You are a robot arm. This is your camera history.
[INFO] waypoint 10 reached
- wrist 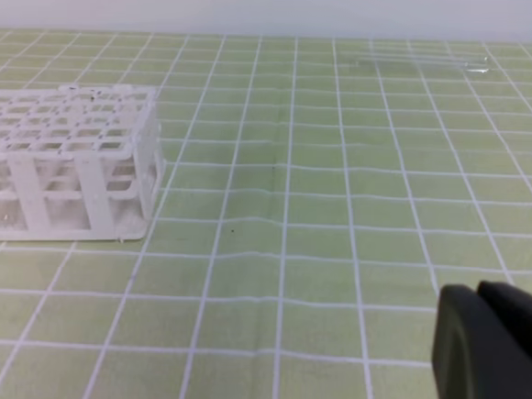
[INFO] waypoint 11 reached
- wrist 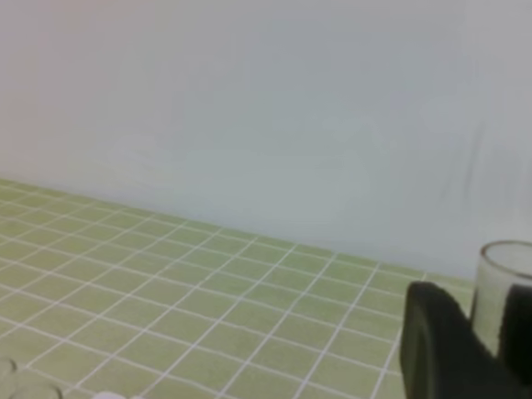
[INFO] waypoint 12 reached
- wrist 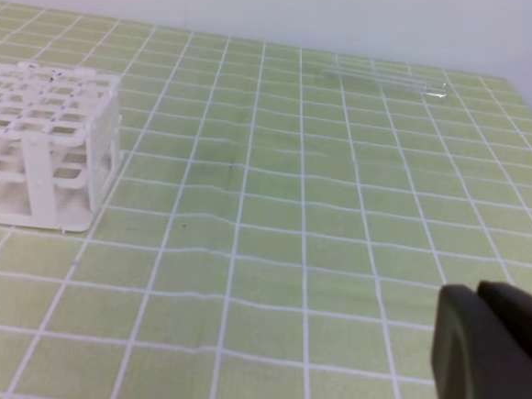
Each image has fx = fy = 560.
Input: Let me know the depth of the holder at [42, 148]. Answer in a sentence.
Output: It's 32.1 cm away.
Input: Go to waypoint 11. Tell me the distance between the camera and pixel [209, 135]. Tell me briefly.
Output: Maybe 63.7 cm.
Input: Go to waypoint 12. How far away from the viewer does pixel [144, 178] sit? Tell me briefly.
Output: Estimated at 41.9 cm.
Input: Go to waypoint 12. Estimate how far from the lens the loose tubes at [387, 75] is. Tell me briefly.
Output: Estimated at 68.3 cm.
